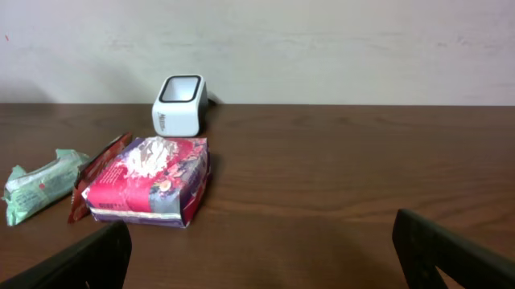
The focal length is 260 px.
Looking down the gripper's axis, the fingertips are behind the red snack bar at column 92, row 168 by 0.246 m.
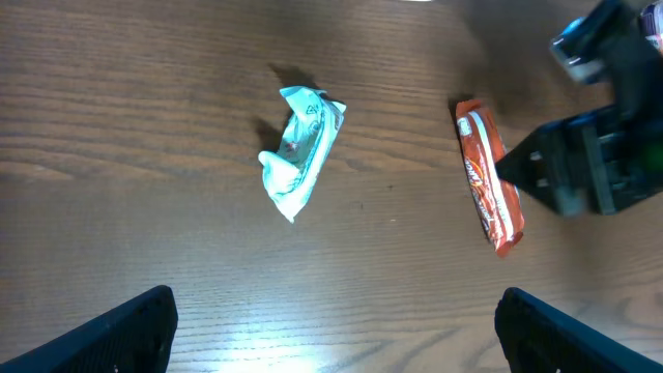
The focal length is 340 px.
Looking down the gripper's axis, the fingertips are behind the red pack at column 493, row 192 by 0.262 m.
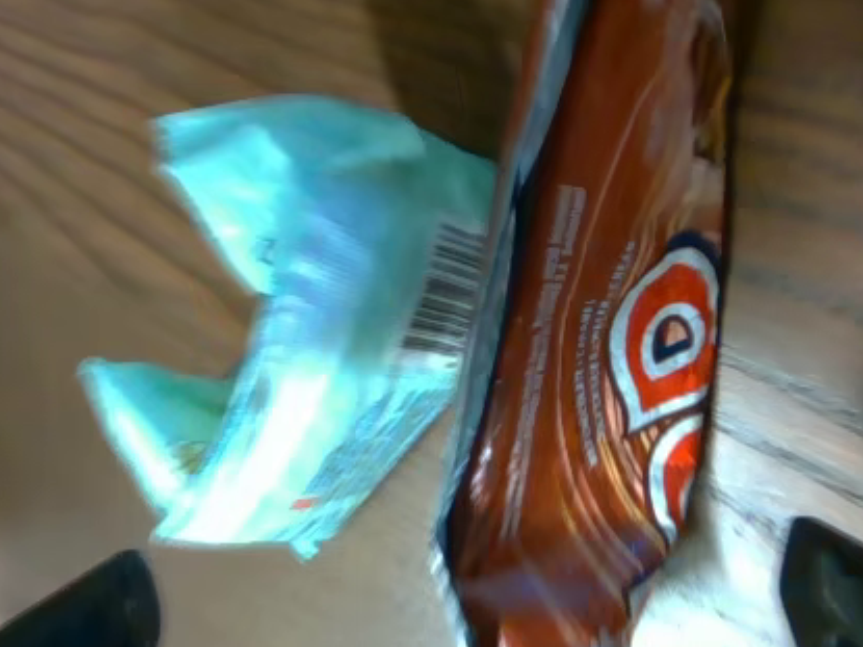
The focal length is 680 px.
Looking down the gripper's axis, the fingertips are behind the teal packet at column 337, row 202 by 0.036 m.
